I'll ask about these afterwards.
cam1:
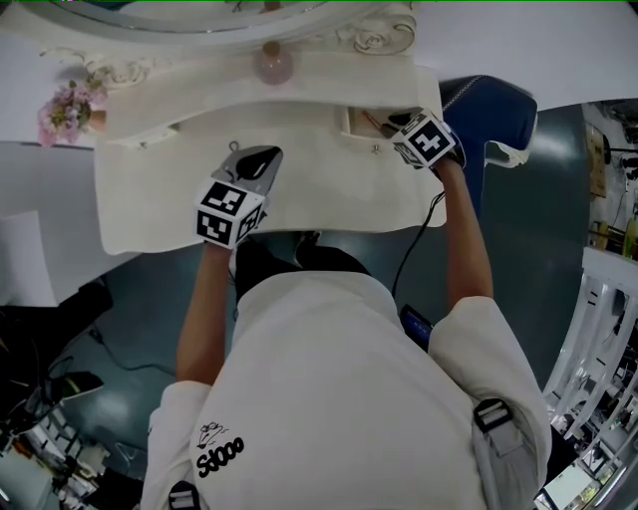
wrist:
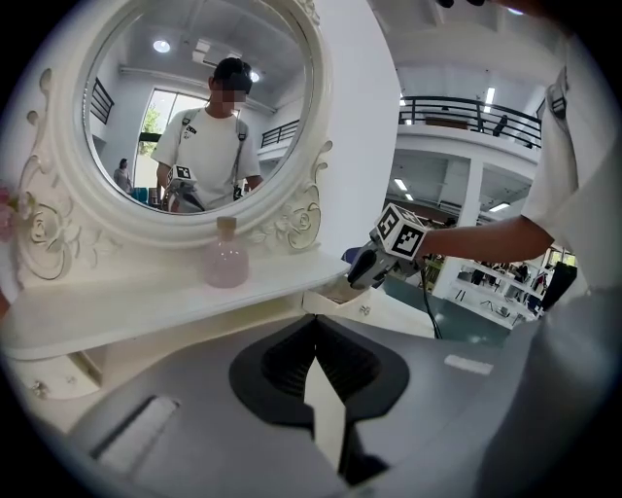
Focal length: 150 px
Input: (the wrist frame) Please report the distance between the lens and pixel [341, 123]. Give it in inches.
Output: 15 inches.
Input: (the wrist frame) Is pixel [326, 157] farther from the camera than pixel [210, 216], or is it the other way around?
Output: Pixel [326, 157].
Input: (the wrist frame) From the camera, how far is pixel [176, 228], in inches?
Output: 7 inches.
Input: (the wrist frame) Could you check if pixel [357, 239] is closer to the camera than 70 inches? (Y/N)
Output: Y.
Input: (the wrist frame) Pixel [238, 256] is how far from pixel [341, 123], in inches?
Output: 18 inches.
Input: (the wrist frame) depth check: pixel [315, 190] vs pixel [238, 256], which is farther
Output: Pixel [315, 190].
